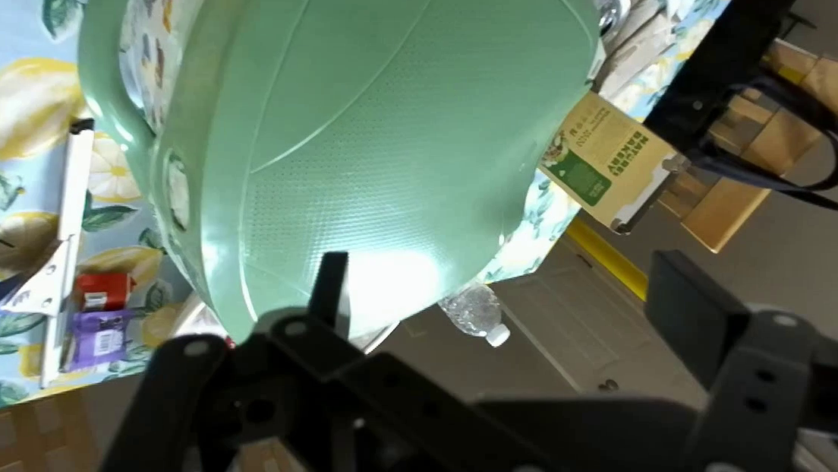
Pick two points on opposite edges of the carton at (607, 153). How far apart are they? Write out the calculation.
Physical size ≈ 13.5 cm
Edges: (575, 201), (631, 118)
Size in pixels = √((631 - 575)² + (201 - 118)²) = 100 px
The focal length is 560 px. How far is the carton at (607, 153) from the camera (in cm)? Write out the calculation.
Distance = focal length × physical size / size in pixels = 560 × 13.5 / 100 = 75.6 cm
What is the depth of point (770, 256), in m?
2.613
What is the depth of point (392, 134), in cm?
24.6
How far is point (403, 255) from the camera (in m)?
0.318
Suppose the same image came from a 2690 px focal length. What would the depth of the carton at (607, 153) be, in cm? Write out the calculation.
Distance = focal length × physical size / size in pixels = 2690 × 13.5 / 100 = 363.1 cm
